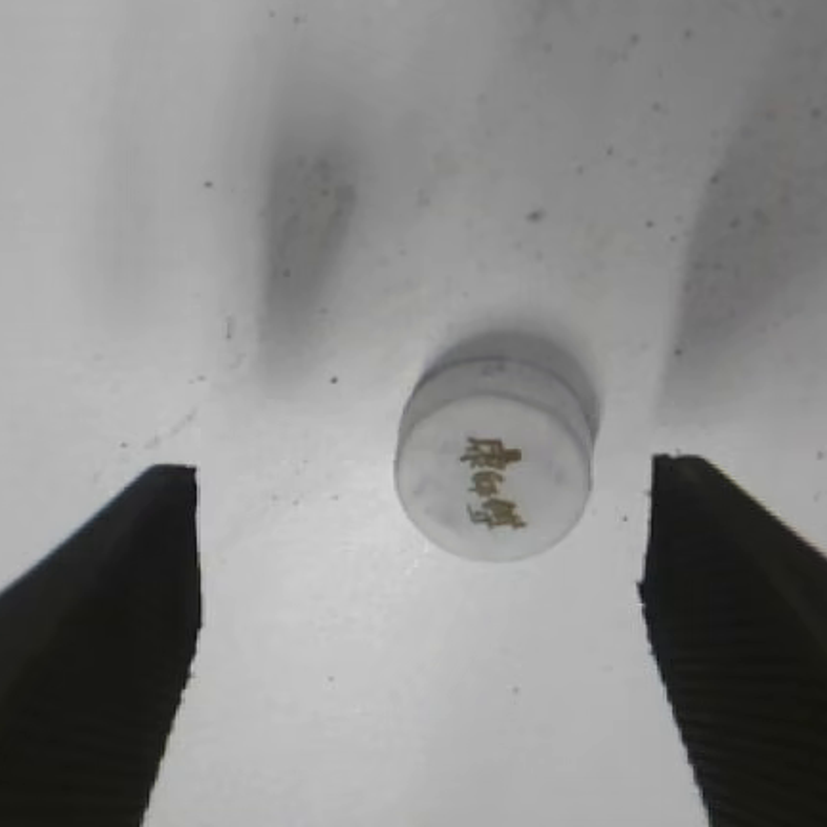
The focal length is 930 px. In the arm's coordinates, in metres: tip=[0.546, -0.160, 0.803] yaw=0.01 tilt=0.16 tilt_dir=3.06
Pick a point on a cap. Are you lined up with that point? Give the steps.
Cap: at (497, 457)
Spot straight below the gripper: (440, 467)
Gap right in the picture: about 0.008 m
Gap up in the picture: about 0.002 m
Picture right, in the arm's axes = (cos(yaw), sin(yaw)) = (cos(0.01), sin(0.01)) = (1.000, 0.010)
Picture up, in the arm's axes = (-sin(yaw), cos(yaw)) = (-0.010, 1.000)
Move = gap right * picture right + gap up * picture up = 0.008 * (1.000, 0.010) + 0.002 * (-0.010, 1.000) = (0.008, 0.002) m
New position = tip + move = (0.546, -0.160) + (0.008, 0.002) = (0.554, -0.158) m
Distance to move = sqrt(0.008^2 + 0.002^2) = 0.008 m
Lined up (within 0.02 m)? 0.008 < 0.02, so yes
